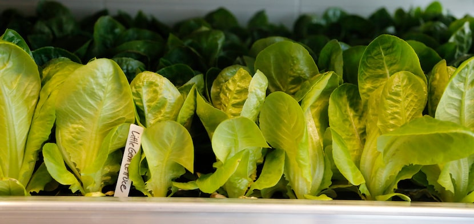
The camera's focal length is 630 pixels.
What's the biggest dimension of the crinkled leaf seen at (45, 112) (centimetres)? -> 13.9 centimetres
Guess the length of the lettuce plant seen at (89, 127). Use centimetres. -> 14.2 centimetres
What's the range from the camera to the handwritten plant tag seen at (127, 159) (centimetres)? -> 67.0 centimetres
